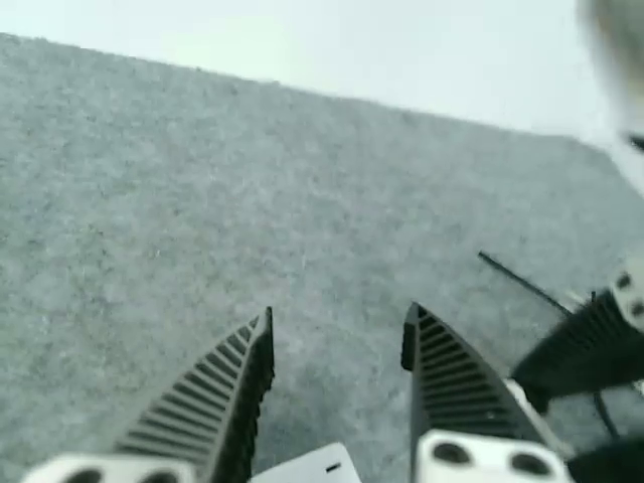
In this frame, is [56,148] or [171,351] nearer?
[171,351]

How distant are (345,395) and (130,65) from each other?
32.3cm

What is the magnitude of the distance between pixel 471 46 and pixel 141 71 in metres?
0.359

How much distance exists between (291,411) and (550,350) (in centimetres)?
11.6

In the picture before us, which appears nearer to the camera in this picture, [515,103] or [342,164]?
[342,164]

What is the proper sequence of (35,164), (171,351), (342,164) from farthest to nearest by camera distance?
(342,164) → (35,164) → (171,351)

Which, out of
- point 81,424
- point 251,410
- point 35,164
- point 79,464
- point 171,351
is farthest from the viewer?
point 35,164

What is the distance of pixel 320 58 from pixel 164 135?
208mm

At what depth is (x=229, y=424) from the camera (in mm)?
84

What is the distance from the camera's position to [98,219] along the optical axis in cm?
25.3

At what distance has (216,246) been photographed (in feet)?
0.891

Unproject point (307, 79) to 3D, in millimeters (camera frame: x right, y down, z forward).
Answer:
(-13, -172, 477)

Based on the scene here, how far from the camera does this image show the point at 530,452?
7.4 centimetres

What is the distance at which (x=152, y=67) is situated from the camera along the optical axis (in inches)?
15.47

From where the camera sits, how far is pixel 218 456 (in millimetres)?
77

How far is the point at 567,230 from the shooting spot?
47.1 centimetres

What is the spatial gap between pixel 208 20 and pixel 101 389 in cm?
33.8

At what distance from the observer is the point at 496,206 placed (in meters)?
0.452

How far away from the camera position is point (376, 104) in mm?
521

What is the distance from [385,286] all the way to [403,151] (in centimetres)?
20.4

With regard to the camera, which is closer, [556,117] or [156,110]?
[156,110]

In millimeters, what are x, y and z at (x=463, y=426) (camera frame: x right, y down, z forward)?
(27, 34, 85)

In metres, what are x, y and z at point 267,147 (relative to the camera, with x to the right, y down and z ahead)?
(-0.043, -0.079, 0.372)
